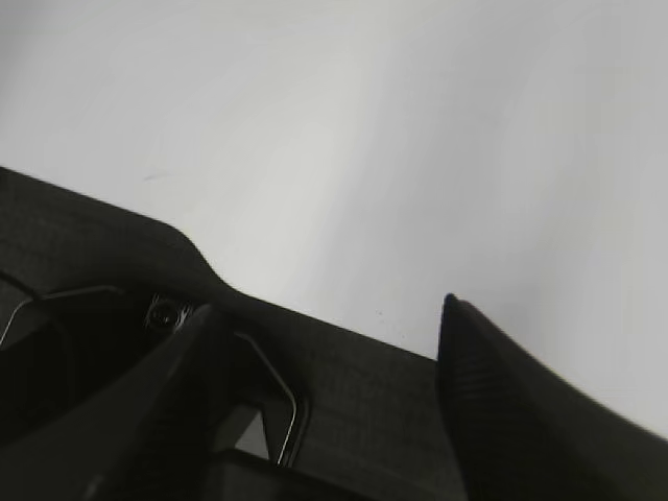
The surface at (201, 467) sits 103 mm from the camera.
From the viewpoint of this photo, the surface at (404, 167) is 325 mm away.
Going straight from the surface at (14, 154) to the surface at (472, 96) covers 296 mm.
